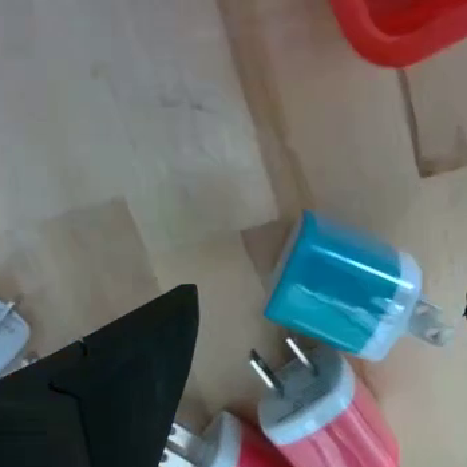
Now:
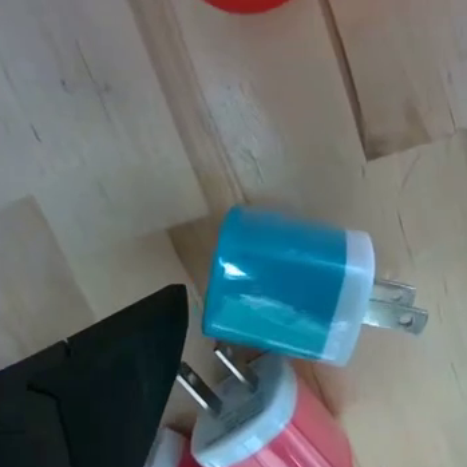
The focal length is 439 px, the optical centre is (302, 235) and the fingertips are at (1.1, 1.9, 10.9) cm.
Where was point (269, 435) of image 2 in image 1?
[334, 413]
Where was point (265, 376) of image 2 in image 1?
[324, 363]
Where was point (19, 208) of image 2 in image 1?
[109, 206]
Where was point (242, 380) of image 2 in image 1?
[307, 365]
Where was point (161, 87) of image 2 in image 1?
[247, 109]
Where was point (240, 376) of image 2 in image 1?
[305, 361]
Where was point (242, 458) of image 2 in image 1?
[301, 437]
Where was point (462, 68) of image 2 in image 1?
out of view
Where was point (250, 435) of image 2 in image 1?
[318, 413]
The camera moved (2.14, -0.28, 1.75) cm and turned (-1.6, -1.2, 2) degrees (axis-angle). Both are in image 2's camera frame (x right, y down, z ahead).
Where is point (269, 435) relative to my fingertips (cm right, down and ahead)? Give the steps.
Same point in image 1: (334, 413)
Lens distortion: small
Corrected for the turn = (334, 413) rotated by (1.6, 1.2, -2) degrees = (349, 398)
Disparity in x = 349 − 269 = 80 px
Pixels from centre = 349 − 302 = 47 px
Depth = (focal length × move right − pixels from centre × move ahead) ÷ disparity = (439 × 2.14 − 47 × 1.75) ÷ 80 = (939.46 − 82.25) ÷ 80 = 857.21 ÷ 80 = 10.7 cm
Right of the camera = (x − centre x) × depth ÷ focal length = (269 − 302) × 10.7 ÷ 439 = -0.8 cm
Down from the camera = (y − centre y) × depth ÷ focal length = (435 − 235) × 10.7 ÷ 439 = 4.9 cm
Offset = (right, down, depth) − fingertips = (-0.8, 4.9, 10.7) − (1.1, 1.9, 10.9) = (-1.9, 3.0, -0.2) cm
Between the fingers? no
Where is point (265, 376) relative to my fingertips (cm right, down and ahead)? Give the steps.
Same point in image 1: (324, 363)
Lens distortion: small
Corrected for the turn = (324, 363) rotated by (1.6, 1.2, -2) degrees = (337, 349)
Disparity in x = 337 − 265 = 72 px
Pixels from centre = 337 − 302 = 35 px
Depth = (focal length × move right − pixels from centre × move ahead) ÷ disparity = (439 × 2.14 − 35 × 1.75) ÷ 72 = (939.46 − 61.25) ÷ 72 = 878.21 ÷ 72 = 12.2 cm
Right of the camera = (x − centre x) × depth ÷ focal length = (265 − 302) × 12.2 ÷ 439 = -1.0 cm
Down from the camera = (y − centre y) × depth ÷ focal length = (376 − 235) × 12.2 ÷ 439 = 3.9 cm
Offset = (right, down, depth) − fingertips = (-1.0, 3.9, 12.2) − (1.1, 1.9, 10.9) = (-2.1, 2.0, 1.3) cm
Between the fingers? no
